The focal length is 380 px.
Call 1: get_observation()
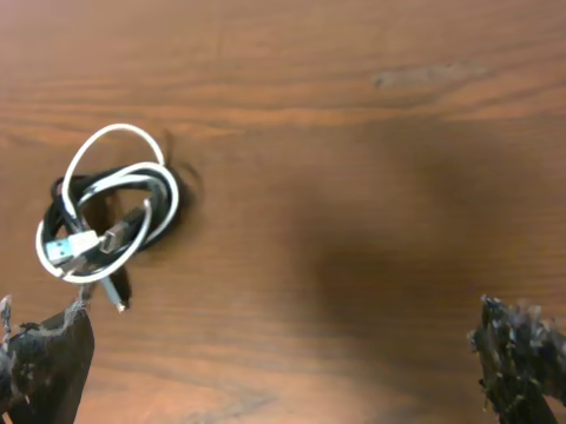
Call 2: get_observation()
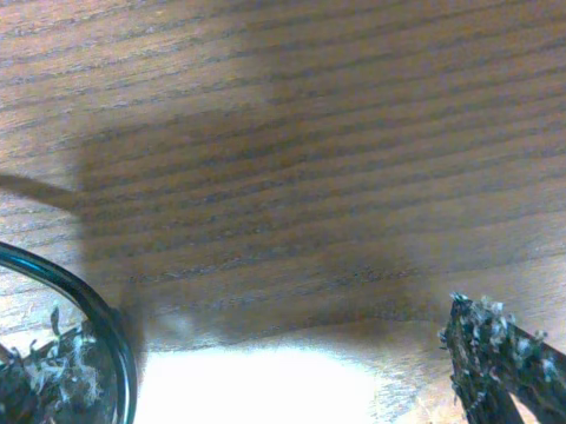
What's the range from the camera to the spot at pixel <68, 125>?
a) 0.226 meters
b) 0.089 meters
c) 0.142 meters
b
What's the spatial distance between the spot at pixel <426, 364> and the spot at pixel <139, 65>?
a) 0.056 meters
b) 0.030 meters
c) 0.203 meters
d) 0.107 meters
d
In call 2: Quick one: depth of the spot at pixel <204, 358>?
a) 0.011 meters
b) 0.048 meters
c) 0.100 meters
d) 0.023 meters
c
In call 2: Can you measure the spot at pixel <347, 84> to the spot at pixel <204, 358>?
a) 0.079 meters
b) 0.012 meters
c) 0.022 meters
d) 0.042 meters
a
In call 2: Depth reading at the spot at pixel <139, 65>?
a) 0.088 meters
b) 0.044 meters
a
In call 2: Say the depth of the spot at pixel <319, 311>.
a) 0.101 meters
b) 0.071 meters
a
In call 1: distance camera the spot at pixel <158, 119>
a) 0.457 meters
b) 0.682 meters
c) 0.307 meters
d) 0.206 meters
c
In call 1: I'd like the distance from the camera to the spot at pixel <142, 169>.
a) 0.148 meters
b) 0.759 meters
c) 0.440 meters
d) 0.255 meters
d
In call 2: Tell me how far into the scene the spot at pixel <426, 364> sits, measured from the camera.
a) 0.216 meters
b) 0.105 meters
b
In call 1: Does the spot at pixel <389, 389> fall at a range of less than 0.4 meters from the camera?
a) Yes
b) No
a
